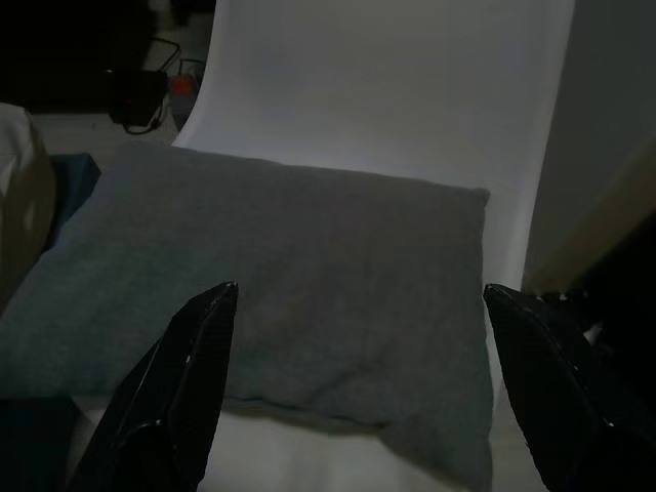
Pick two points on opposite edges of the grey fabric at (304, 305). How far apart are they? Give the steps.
True size: about 38.0 cm
Opposite edges: (45, 254), (484, 341)
Size in pixels = sqrt((484 - 45)^2 + (341 - 254)^2) = 448 px
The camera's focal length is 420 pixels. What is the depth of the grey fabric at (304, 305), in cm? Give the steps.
Depth = focal length * true size / size in pixels = 420 * 38.0 / 448 = 35.6 cm
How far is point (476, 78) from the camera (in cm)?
42.7
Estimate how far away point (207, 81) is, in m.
0.523
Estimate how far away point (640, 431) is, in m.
0.063
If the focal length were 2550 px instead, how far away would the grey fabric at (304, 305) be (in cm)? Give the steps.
Depth = focal length * true size / size in pixels = 2550 * 38.0 / 448 = 216.3 cm
